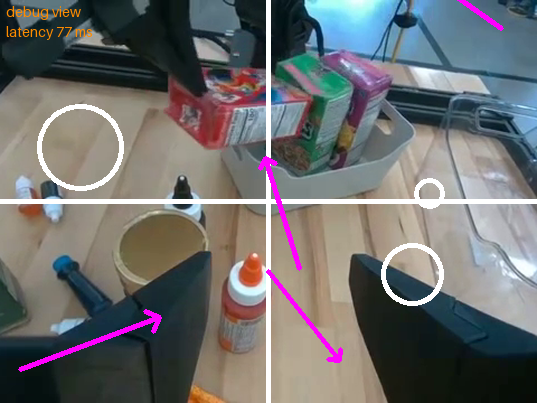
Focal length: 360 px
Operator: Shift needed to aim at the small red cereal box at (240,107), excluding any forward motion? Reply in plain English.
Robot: You'd go 2.2 cm to the left and 2.6 cm up.
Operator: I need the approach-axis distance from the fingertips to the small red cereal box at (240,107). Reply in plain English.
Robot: 20.1 cm forward.
